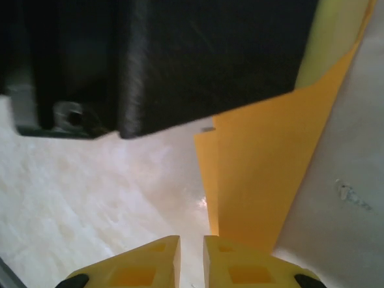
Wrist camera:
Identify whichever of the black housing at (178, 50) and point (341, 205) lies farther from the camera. I'd go with point (341, 205).
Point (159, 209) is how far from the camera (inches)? Around 5.2in.
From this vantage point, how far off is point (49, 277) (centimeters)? 21.6cm.
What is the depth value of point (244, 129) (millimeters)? It's roughly 98mm from the lens.
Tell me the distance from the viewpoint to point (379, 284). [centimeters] 7.9cm or so.
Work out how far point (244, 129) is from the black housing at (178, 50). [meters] They're about 0.060m apart.
